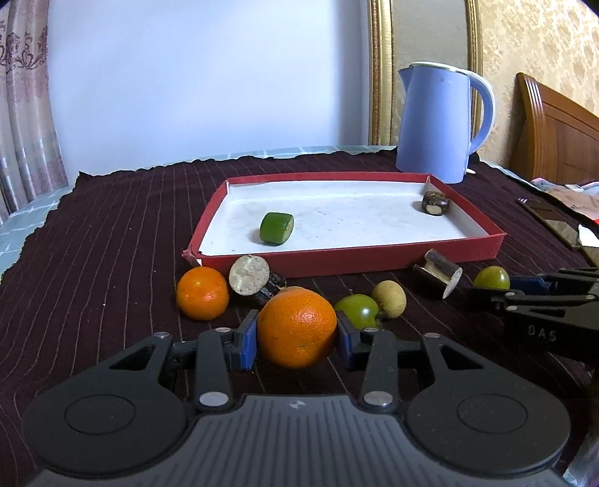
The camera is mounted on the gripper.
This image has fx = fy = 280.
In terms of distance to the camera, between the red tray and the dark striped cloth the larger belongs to the dark striped cloth.
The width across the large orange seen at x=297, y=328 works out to 37 mm.
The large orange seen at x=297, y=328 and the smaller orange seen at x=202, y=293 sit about 106 mm from each other.
